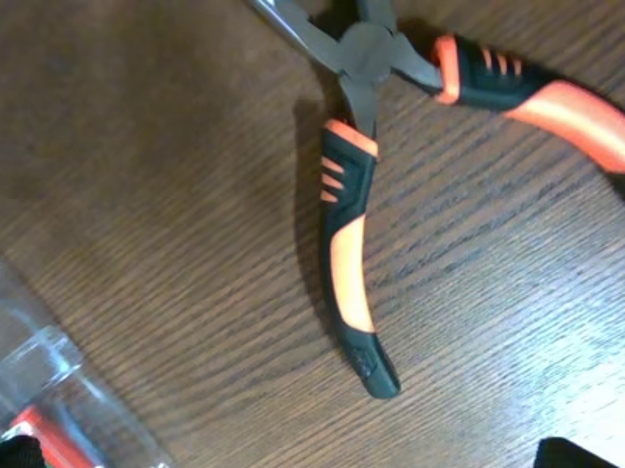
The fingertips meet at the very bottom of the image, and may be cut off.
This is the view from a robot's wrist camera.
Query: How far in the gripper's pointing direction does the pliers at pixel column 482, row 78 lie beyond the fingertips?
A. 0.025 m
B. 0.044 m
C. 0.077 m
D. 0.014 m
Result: C
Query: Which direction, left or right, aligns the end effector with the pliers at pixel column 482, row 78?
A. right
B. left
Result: A
